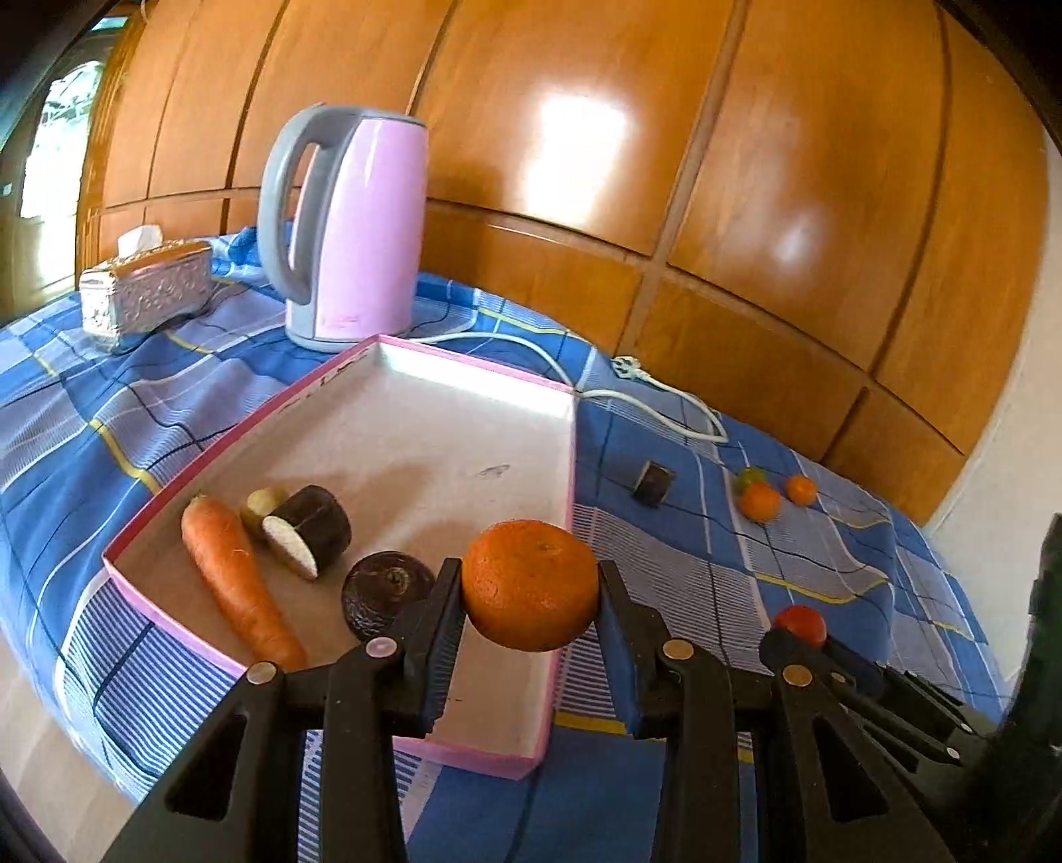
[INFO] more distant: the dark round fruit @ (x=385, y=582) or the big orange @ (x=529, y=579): the dark round fruit
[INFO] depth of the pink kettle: 31.4 cm
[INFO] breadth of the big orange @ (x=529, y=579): 3.6 cm
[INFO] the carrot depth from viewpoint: 13.0 cm
